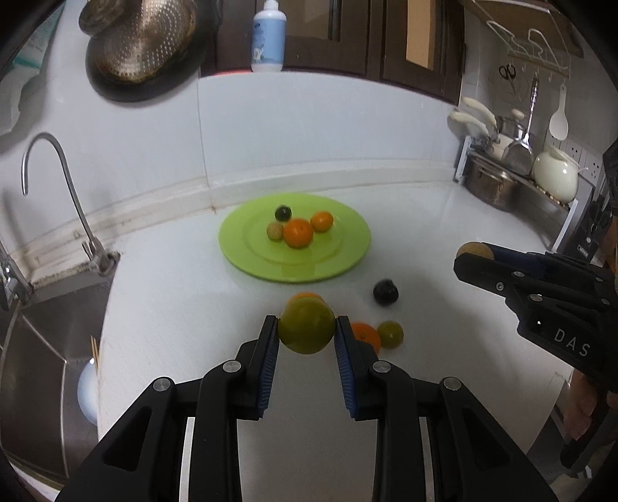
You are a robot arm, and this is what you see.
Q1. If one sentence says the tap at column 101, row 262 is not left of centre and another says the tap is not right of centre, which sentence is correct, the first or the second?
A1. the second

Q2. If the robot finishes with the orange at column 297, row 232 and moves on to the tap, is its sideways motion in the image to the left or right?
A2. left

